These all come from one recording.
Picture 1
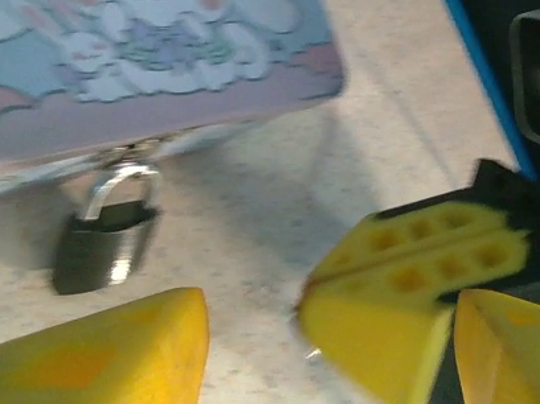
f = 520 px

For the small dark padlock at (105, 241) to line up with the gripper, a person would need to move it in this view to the right.
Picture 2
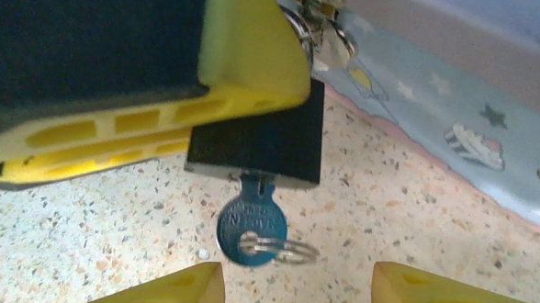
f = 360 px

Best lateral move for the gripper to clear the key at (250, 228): right.
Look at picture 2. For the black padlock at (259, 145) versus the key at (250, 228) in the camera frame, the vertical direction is up.
